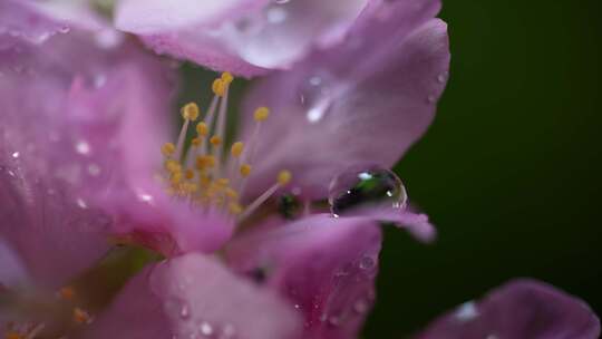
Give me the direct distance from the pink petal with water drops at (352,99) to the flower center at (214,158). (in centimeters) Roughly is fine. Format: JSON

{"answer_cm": 1}

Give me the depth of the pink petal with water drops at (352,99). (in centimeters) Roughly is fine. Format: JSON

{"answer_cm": 9}

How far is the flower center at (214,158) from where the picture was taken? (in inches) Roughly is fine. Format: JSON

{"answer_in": 4}

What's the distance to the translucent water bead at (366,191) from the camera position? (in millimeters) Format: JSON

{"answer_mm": 80}

